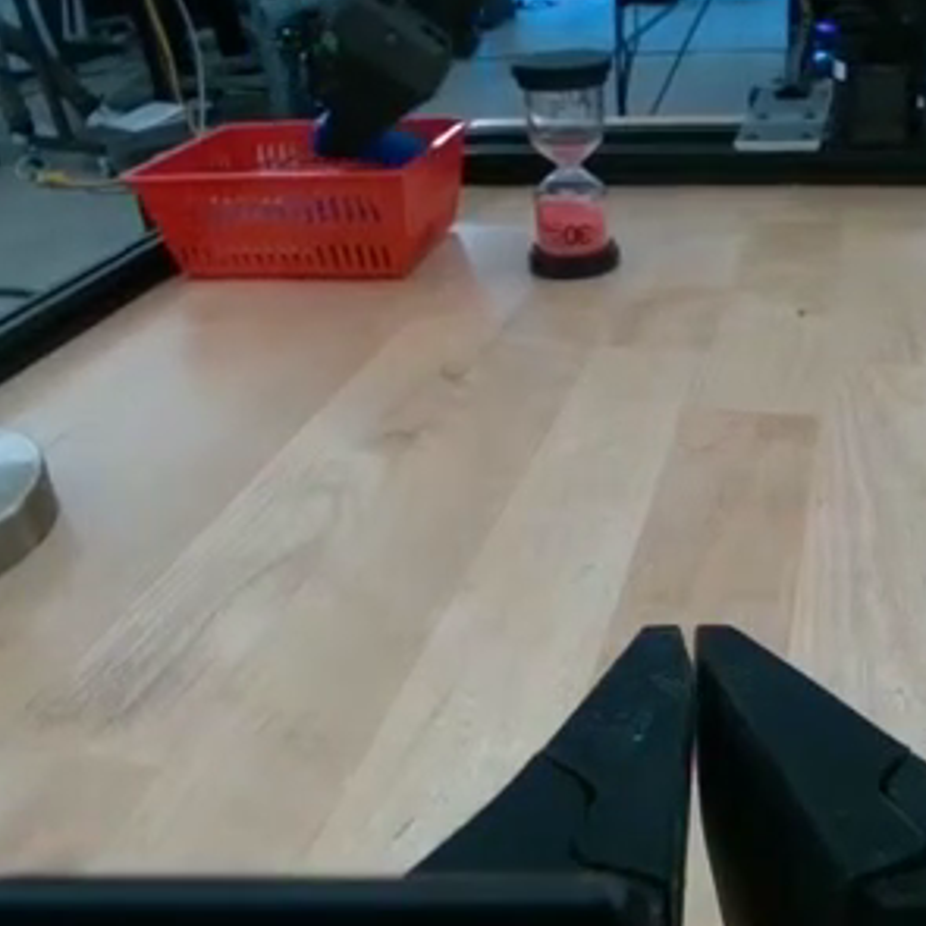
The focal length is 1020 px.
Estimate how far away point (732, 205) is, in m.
0.571
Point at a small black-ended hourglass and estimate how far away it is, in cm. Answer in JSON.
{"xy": [560, 76], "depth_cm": 45.3}
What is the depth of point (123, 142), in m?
3.637
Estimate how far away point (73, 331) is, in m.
0.479
